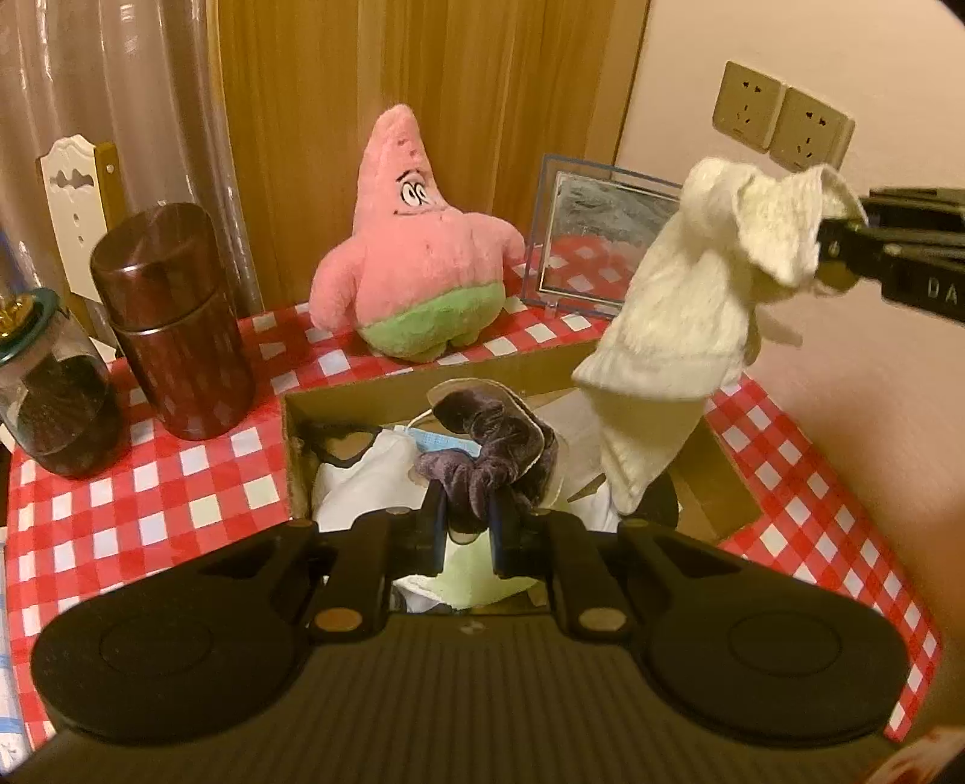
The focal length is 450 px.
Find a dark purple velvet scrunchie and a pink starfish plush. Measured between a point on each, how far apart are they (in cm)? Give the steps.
Dark purple velvet scrunchie: pixel (488, 445), depth ≈ 15.7 cm
Pink starfish plush: pixel (415, 252), depth ≈ 37.7 cm
Offset in the image plane ≈ 14.5 cm
Depth offset = 37.7 − 15.7 = 22.0 cm
Total distance = √(offset in the image plane² + depth offset²) = √(14.5² + 22.0²) = 26.3 cm
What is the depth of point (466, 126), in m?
0.449
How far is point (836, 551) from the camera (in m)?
0.326
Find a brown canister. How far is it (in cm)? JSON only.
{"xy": [171, 318], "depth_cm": 28.1}
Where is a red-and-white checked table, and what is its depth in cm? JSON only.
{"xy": [152, 499], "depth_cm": 31.9}
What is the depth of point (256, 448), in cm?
37.4
